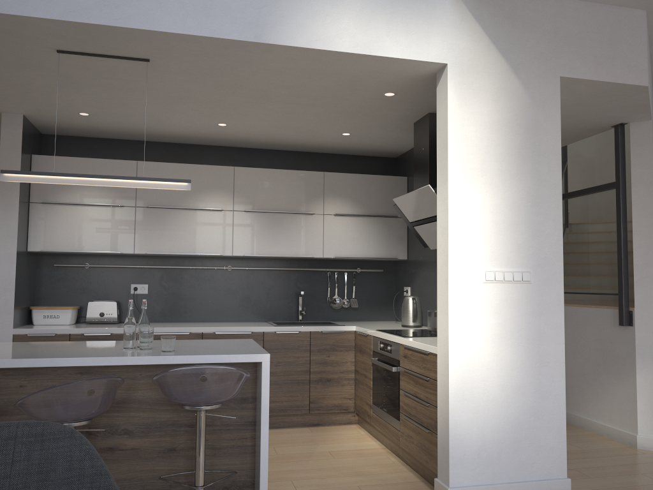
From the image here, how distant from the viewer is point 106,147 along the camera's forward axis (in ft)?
16.7

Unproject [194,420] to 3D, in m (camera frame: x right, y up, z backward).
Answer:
(-0.70, -0.94, -3.01)

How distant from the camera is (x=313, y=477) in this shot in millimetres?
3553

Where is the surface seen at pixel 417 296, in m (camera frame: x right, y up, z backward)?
(0.78, -0.45, -4.87)

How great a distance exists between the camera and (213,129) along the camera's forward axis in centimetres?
477

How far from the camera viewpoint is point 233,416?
111 inches

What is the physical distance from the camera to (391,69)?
3.38 m

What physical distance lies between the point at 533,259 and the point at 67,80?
122 inches

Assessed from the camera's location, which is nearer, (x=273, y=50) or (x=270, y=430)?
(x=273, y=50)

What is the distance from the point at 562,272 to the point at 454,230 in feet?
2.43

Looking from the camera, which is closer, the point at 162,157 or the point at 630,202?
the point at 162,157

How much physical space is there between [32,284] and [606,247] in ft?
15.7

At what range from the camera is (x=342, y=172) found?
18.4 feet

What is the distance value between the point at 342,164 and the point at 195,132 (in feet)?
4.93

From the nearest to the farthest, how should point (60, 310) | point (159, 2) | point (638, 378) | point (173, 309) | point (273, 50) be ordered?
1. point (159, 2)
2. point (273, 50)
3. point (638, 378)
4. point (60, 310)
5. point (173, 309)

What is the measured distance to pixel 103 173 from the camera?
476 centimetres

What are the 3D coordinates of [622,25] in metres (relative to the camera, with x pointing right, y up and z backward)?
(1.89, 1.40, -3.61)

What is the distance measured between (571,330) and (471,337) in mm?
2288

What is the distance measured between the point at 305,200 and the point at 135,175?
1.49 meters

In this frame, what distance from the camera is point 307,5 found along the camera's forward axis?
3.10 metres

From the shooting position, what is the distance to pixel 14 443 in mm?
1271

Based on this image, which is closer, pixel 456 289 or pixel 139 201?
pixel 456 289

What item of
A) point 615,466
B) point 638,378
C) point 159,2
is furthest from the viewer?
point 638,378
